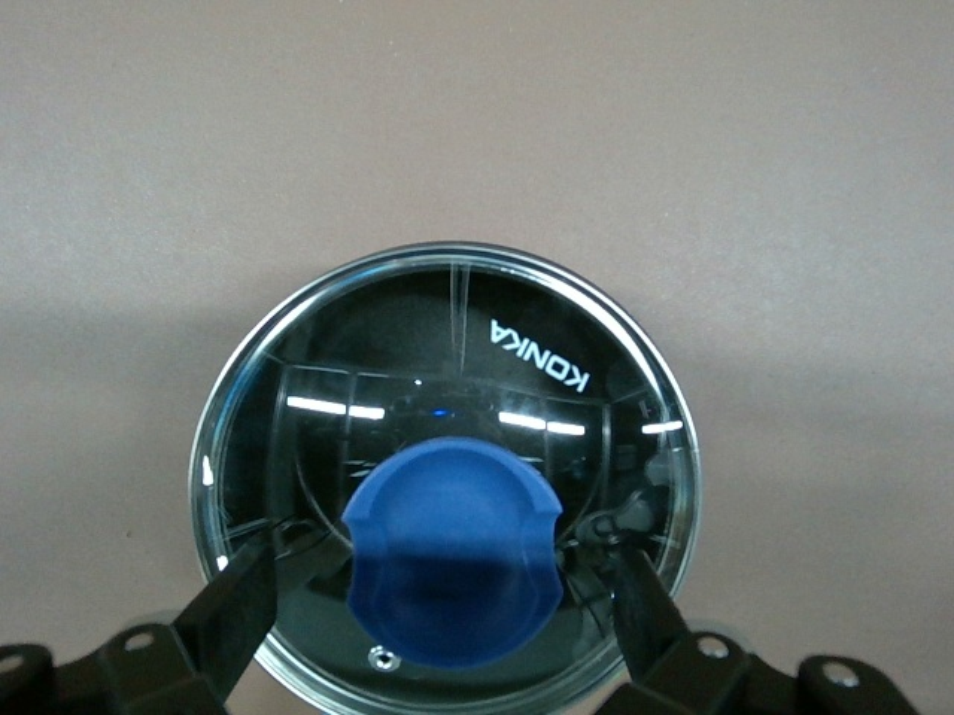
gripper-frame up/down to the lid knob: up: 1.5 cm
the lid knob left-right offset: right: 0.3 cm
